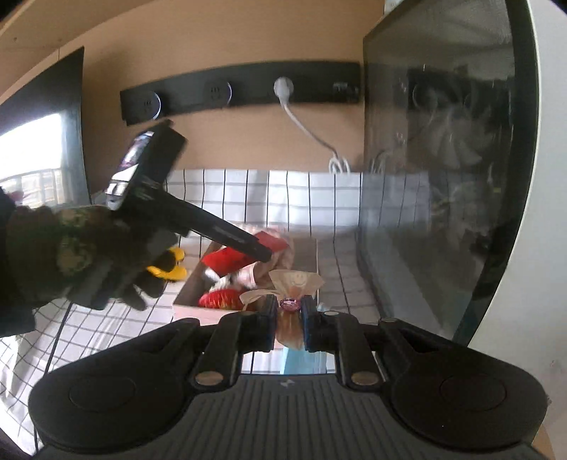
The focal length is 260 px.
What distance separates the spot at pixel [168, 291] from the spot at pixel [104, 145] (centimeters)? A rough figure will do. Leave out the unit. 38
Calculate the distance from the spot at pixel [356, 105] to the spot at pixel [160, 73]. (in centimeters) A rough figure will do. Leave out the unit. 40
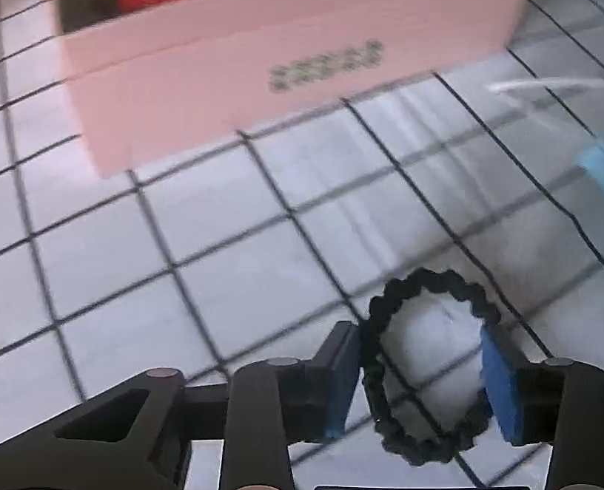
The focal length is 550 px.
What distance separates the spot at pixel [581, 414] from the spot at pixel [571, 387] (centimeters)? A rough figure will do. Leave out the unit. 1
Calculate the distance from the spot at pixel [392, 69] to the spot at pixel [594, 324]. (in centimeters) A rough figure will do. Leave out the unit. 13
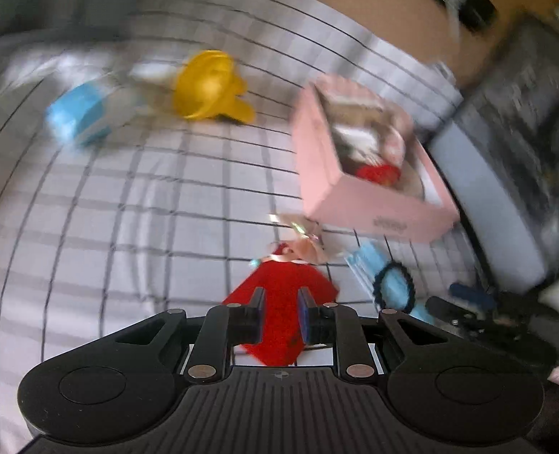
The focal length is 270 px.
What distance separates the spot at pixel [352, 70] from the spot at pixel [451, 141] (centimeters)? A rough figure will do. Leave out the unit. 21
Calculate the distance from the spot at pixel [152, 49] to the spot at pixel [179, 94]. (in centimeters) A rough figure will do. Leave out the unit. 9
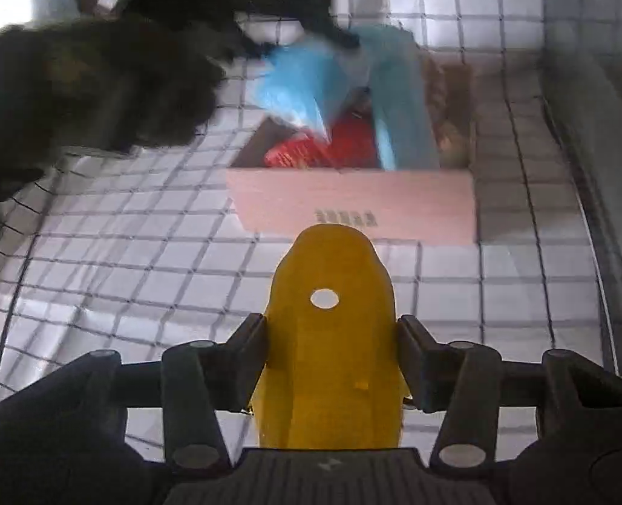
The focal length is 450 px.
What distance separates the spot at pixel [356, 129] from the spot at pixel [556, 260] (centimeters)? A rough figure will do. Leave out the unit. 20
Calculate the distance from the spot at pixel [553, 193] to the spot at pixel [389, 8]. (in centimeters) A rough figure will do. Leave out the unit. 28
